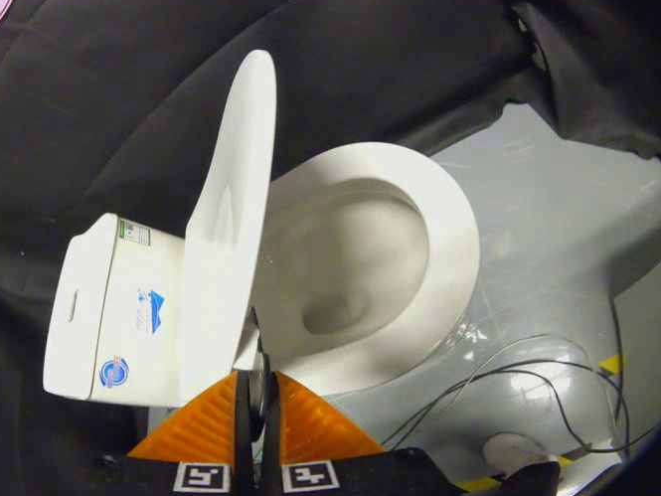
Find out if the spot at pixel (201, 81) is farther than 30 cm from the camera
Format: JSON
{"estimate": true}
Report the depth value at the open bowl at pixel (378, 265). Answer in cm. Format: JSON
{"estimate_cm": 56.8}
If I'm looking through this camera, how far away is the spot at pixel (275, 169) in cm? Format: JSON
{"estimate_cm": 78.8}
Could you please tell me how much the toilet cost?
I'm afraid I can't tell its price from the photo.
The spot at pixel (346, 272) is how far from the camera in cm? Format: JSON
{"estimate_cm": 60.6}
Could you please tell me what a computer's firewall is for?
Blocking unwanted network traffic.
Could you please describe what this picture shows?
A white toilet with its lid raised stands on a gray surface surrounded by black cloth, with an orange-fingered gripper at the bottom edge and some cables to the right.
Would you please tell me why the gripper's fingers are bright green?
The gripper's fingers are actually orange, not green.
